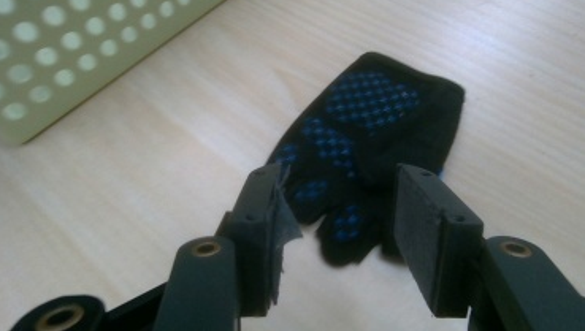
**Question:** the point at (371,27) vs the point at (175,110), which is further away
**Answer:** the point at (371,27)

**Question:** At what distance from the camera does the black glove located at (368,129) appear? Answer in millimeters. Roughly is fine.
**Answer:** 191 millimetres

**Question:** Could you work out the distance between the point at (175,110) and the black glove located at (368,129)? Answer in millimeters. Roughly is fine.
**Answer:** 117 millimetres

**Question:** Would you say the point at (281,290) or the point at (531,89) is farther from the camera?
**Answer:** the point at (531,89)

**Question:** Depth to the point at (528,232), please. Answer in millimeters. Roughly is fine.
**Answer:** 169 millimetres

**Question:** So how far away from us is the point at (254,251) in this picture? Answer in millimeters. Roughly is fine.
**Answer:** 72 millimetres

